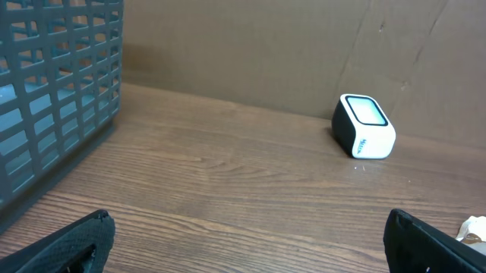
Question: Give the horizontal offset in the image from the fingertips to the grey plastic basket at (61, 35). (Unit: inches) Count right as positive.
Answer: -7

Question: Tell me whether the jaws would still fall short of the grey plastic basket once pushed 4 inches along their axis. Answer yes or no.
Answer: yes

Question: Determine the vertical component, in the gripper camera image, of the grey plastic basket's offset from the gripper's pointing line. (Unit: inches) Count down as positive.
Answer: -2

